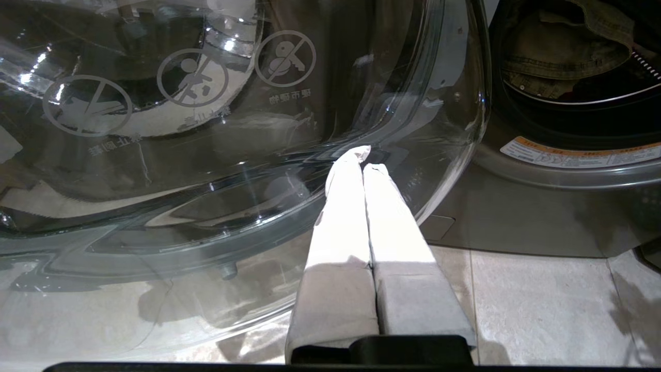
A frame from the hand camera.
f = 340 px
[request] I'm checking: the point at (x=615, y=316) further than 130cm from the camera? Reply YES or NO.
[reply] NO.
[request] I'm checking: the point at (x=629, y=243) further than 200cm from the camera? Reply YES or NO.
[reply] NO.
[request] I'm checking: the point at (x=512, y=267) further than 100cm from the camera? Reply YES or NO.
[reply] NO.
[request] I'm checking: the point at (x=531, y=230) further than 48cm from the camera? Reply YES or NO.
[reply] YES.
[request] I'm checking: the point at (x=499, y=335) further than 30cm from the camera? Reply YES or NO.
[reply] YES.
